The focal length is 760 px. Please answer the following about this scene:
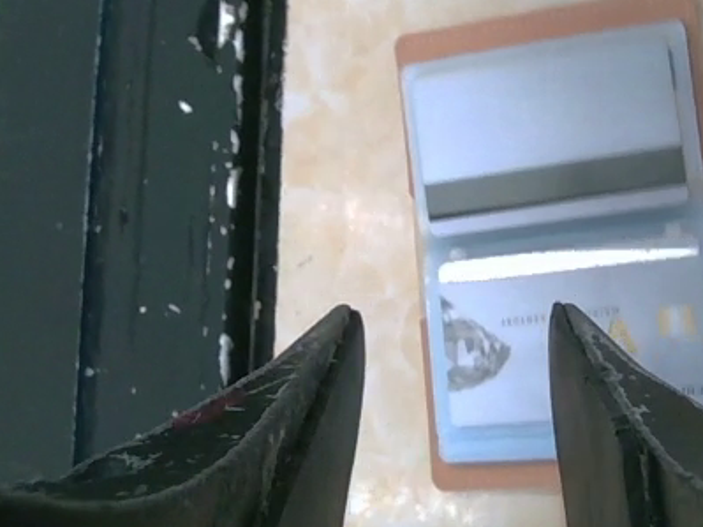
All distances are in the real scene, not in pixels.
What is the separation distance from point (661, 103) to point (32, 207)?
24.7cm

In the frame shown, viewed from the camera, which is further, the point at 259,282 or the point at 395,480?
the point at 259,282

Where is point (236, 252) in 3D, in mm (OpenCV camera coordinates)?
(-42, -4, 299)

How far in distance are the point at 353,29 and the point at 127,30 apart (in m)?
0.097

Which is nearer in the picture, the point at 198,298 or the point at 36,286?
the point at 198,298

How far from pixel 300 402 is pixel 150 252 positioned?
0.735 feet

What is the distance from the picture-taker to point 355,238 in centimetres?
28.0

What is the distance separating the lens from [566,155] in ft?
0.780

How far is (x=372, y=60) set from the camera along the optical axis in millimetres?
280

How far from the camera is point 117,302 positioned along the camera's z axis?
12.41 inches

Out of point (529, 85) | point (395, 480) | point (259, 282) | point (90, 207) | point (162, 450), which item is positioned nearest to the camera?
point (162, 450)

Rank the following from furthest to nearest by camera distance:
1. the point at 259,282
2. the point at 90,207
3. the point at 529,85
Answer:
1. the point at 90,207
2. the point at 259,282
3. the point at 529,85

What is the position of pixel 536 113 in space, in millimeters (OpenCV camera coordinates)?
(61, -49, 241)

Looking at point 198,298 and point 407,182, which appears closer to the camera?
point 407,182

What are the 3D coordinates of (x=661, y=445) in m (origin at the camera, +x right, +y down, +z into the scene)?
(0.033, 0.020, 0.079)

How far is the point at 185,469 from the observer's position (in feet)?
0.256

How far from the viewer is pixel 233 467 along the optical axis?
77 mm

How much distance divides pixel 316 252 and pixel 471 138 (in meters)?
0.074

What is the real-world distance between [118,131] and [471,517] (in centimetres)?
20.0

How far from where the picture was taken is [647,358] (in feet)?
0.747

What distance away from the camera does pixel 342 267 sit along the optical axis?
28.1cm

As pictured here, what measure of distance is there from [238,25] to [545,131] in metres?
0.132

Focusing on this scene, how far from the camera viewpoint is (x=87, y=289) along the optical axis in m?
0.320
